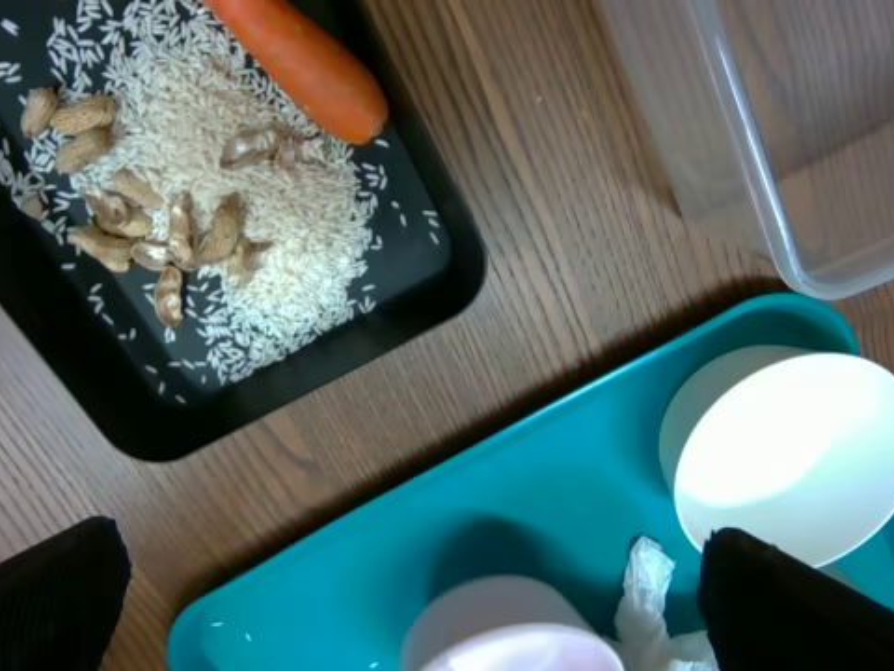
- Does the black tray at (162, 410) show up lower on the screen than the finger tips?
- No.
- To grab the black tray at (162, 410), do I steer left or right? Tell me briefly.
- Should be left.
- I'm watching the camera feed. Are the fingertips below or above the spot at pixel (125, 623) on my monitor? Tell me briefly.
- In the image, the fingertips are above the spot at pixel (125, 623).
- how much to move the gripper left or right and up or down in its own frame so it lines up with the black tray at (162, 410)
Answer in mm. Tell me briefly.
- It's 126 millimeters to the left and 93 millimeters down.
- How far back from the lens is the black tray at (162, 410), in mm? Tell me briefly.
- Approximately 301 millimeters.
